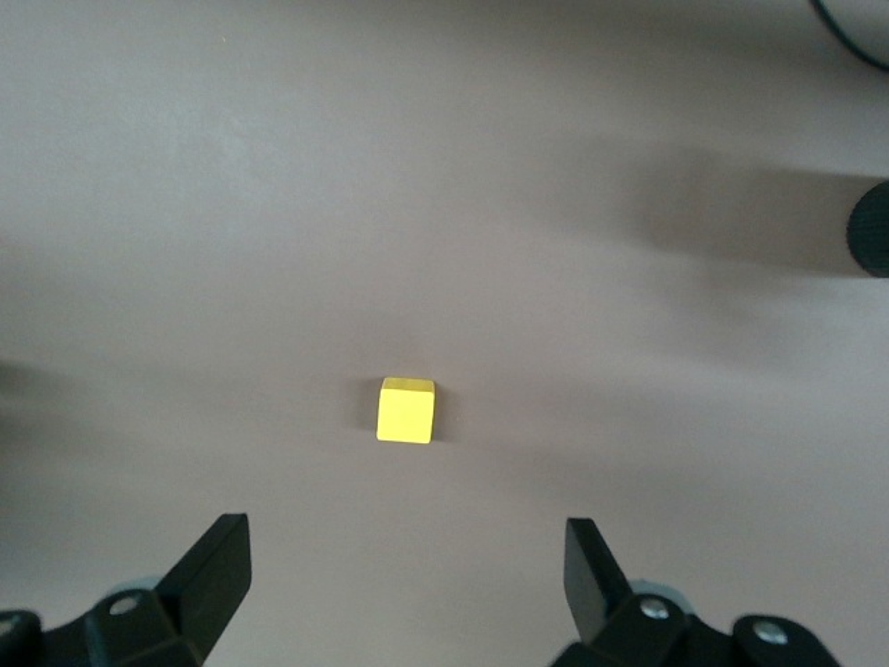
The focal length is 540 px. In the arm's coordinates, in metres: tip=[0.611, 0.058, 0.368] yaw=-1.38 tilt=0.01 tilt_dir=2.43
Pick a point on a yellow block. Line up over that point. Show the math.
Yellow block: pixel (406, 399)
Spot straight below the gripper: (436, 350)
Error right in the picture ≈ -0.027 m
Error up in the picture ≈ -0.038 m
Picture right, in the arm's axes = (cos(yaw), sin(yaw)) = (cos(-1.38), sin(-1.38)) = (0.190, -0.982)
Picture up, in the arm's axes = (-sin(yaw), cos(yaw)) = (0.982, 0.190)
Move = error right × picture right + error up × picture up = -0.027 × (0.190, -0.982) + (-0.038) × (0.982, 0.190) = (-0.042, 0.019) m
Target = tip + move = (0.611, 0.058) + (-0.042, 0.019) = (0.569, 0.077) m
Length of the move = √((-0.042)² + 0.019²) = 0.046 m
Lined up already (within 0.02 m)? 0.046 ≥ 0.02, so no
